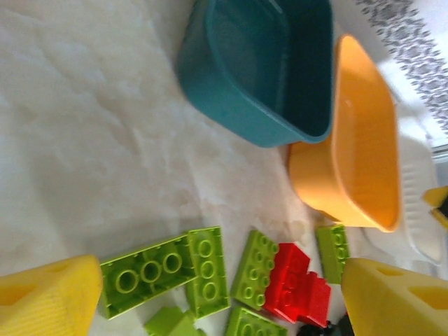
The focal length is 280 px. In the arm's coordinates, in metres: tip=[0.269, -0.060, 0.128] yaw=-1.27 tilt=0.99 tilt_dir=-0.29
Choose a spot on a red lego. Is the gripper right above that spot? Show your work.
Red lego: at (297, 283)
Going straight down, the gripper lands at: (117, 264)
Offset right in the picture ≈ 0.172 m
Offset up in the picture ≈ -0.019 m
Picture right, in the arm's axes = (cos(yaw), sin(yaw)) = (cos(-1.27), sin(-1.27)) = (0.296, -0.955)
Picture up, in the arm's axes = (-sin(yaw), cos(yaw)) = (0.955, 0.296)
Move = offset right × picture right + offset up × picture up = 0.172 × (0.296, -0.955) + (-0.019) × (0.955, 0.296) = (0.033, -0.170) m
New position = tip + move = (0.269, -0.060) + (0.033, -0.170) = (0.302, -0.230) m
Distance to move = √(0.033² + (-0.170)²) = 0.173 m
Lined up (within 0.02 m)? 0.173 ≥ 0.02, so no
